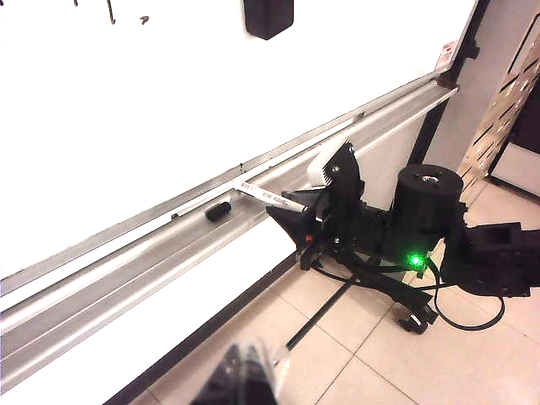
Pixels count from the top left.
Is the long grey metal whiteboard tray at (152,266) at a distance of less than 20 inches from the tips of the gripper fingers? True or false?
true

